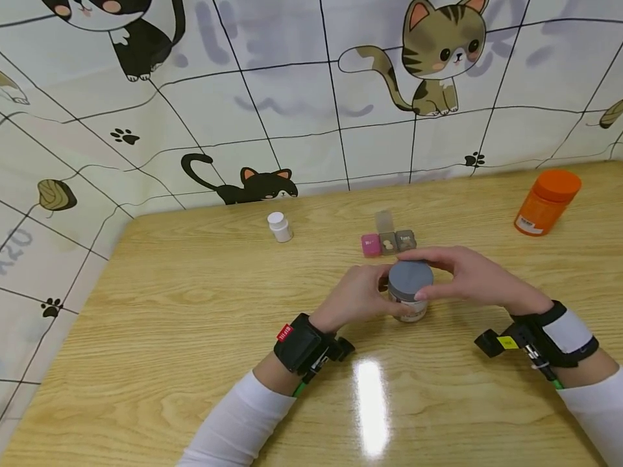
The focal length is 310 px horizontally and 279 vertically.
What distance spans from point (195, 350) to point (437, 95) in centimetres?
54.8

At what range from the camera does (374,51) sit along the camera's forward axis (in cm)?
38.7

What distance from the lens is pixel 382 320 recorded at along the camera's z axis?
1.435 feet

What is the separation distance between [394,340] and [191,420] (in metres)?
0.286

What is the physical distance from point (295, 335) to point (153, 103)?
39.1 cm

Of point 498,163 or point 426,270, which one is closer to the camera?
point 426,270

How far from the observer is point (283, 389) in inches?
13.55

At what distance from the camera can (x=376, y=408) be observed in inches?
14.44

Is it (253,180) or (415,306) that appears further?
(253,180)

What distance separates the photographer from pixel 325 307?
351 millimetres

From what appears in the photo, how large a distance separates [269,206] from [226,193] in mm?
91

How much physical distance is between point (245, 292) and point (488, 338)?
358mm

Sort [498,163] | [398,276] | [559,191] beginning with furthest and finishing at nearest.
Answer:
[498,163] > [559,191] > [398,276]

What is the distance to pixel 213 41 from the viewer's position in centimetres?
38.8

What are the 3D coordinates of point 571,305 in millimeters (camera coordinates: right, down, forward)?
(348, 108, 389)

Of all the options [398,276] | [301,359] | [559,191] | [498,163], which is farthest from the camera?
[498,163]

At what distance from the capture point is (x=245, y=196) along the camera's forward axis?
64.1 centimetres

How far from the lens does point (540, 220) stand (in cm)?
43.7

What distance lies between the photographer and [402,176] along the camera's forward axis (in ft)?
1.914

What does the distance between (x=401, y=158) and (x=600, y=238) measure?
0.335m

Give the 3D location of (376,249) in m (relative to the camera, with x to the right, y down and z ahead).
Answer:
(0.106, 0.029, 0.494)

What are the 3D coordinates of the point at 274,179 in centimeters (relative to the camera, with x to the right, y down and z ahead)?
(-7.0, -11.6, 59.6)

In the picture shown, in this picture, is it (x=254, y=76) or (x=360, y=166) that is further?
(x=360, y=166)
